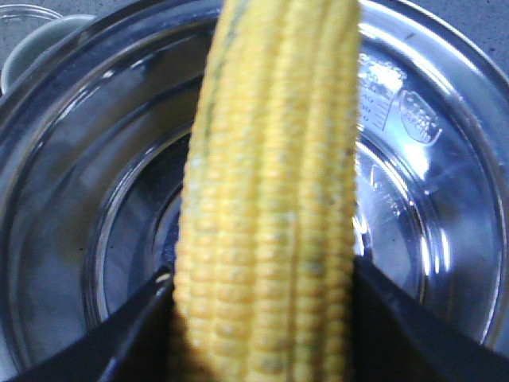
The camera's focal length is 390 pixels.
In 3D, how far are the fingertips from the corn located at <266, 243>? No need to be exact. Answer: Approximately 0.03 meters.
